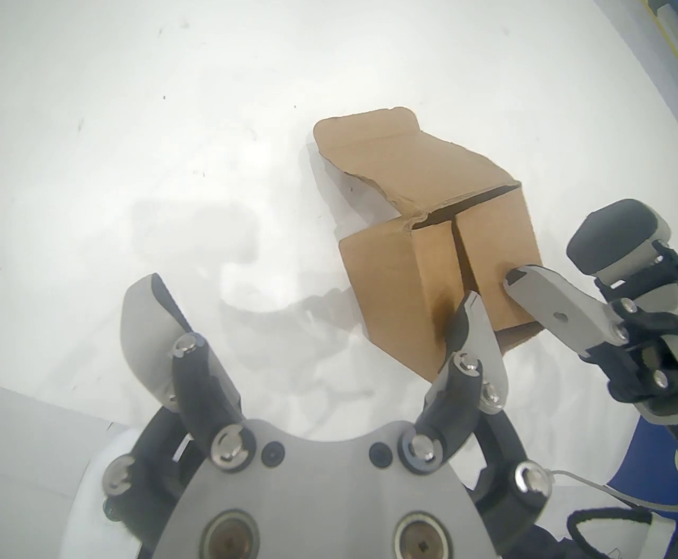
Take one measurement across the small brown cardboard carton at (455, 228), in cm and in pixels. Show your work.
True size ~ 11.1 cm
Endpoints: (343, 260), (526, 208)
Apparent size = sqrt((526 - 343)**2 + (260 - 208)**2) = 190 px
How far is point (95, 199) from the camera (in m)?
0.14
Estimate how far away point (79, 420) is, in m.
0.14
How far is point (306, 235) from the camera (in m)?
0.18
